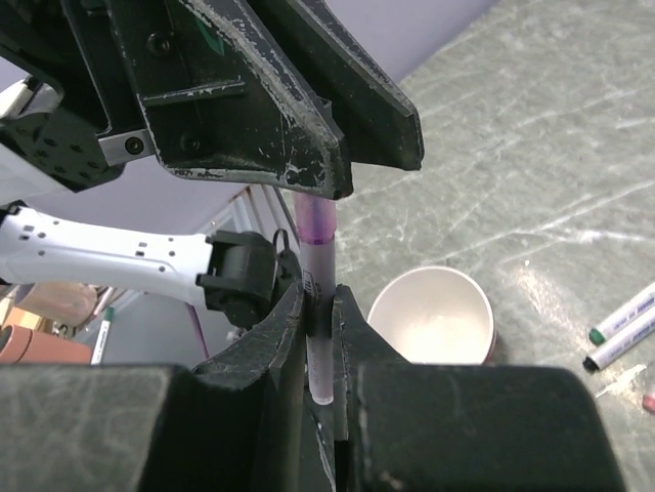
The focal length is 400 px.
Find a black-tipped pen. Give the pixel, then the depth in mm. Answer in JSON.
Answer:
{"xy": [624, 342], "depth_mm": 312}

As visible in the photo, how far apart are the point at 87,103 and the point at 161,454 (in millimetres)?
238

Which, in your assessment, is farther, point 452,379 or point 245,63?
point 245,63

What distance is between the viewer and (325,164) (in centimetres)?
8.2

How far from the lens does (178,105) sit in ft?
0.41

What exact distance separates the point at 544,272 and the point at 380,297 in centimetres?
15.8

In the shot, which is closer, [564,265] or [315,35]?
[315,35]

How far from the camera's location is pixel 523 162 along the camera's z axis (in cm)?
45.0

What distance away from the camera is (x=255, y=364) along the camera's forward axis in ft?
0.25

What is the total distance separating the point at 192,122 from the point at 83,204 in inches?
23.85

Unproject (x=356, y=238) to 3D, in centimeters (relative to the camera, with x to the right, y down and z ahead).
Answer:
(2.8, -0.7, 52.8)

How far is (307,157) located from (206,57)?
0.165 feet

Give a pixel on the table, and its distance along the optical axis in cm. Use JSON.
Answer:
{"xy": [531, 155], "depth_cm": 44.8}

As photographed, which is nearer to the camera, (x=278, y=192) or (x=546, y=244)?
(x=546, y=244)

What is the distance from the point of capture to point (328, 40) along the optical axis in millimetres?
92

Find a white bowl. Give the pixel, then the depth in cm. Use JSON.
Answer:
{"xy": [435, 320], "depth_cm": 39.5}

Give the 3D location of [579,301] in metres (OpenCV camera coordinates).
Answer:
(0.215, 0.051, 0.351)

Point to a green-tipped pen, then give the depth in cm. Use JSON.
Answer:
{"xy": [630, 312], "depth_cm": 32.0}

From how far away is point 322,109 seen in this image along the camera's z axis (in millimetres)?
84

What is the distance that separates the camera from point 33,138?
0.23m

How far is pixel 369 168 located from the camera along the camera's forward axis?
57.9 centimetres
